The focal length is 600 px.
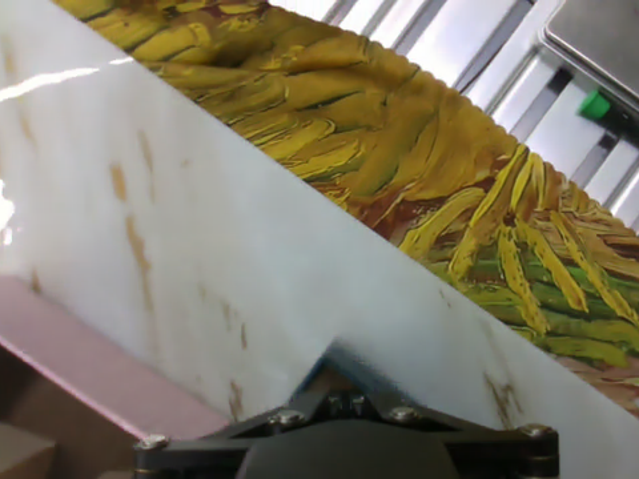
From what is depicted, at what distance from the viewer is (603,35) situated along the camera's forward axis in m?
0.30

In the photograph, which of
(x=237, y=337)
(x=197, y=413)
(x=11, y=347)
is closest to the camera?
(x=11, y=347)

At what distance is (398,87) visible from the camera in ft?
1.03

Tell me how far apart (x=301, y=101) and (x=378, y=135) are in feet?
0.14

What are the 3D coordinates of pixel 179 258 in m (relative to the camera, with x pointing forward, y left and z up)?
(0.326, 0.075, -0.010)

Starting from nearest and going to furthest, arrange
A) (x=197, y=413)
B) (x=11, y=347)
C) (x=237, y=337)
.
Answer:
(x=11, y=347), (x=197, y=413), (x=237, y=337)

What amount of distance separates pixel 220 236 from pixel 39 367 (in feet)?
0.35

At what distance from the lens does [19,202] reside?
0.34 metres

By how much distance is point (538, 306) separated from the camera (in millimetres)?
308

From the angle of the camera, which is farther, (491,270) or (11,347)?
(491,270)

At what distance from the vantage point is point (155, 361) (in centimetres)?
32.4

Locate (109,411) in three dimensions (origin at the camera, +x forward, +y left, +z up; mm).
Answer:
(250, 84, -70)

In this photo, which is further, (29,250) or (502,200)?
(29,250)

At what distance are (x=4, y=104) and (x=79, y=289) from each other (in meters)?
0.11

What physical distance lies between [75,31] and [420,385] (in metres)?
0.27

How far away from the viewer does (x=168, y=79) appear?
1.074 feet

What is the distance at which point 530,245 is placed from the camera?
1.016 feet

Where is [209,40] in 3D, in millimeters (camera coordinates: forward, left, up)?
(321, 58, 105)

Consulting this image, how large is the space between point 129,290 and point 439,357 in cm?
16.8

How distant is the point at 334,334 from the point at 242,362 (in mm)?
50

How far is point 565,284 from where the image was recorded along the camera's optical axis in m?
0.31

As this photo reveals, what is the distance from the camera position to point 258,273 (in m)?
0.32

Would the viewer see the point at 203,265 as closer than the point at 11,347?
No
